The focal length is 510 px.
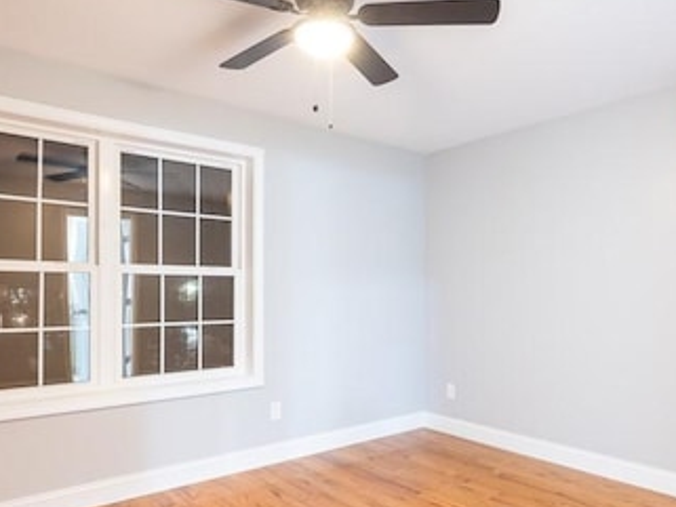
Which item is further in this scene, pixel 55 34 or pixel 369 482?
pixel 369 482

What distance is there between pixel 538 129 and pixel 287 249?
2.11 m

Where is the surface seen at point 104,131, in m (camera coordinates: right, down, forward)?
(-1.40, -0.72, 3.19)

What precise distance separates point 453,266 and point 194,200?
226cm

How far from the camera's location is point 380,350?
438cm

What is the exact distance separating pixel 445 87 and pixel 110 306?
2.50 meters

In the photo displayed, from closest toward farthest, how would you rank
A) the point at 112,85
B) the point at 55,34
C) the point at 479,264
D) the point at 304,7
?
the point at 304,7, the point at 55,34, the point at 112,85, the point at 479,264

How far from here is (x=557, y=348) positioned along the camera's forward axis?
145 inches

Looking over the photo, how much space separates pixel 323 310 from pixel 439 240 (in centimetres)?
134

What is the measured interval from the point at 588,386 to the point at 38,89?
3921mm

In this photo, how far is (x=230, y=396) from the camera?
3.51 meters

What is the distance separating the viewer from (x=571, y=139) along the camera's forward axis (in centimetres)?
370

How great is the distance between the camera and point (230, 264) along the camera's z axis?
3.75 meters

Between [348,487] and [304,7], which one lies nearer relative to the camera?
[304,7]

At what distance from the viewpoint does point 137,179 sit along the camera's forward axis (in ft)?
11.1

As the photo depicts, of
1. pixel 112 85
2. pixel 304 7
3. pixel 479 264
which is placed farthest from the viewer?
pixel 479 264

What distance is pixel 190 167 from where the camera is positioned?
11.9ft

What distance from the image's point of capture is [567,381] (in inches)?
142

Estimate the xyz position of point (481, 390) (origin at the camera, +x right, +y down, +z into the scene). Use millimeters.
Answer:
(1215, 1170, 4175)

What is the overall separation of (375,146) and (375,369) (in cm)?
193

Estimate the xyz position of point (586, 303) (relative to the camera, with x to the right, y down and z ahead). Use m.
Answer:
(1.77, 0.37, 3.54)

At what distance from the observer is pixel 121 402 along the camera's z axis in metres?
3.08
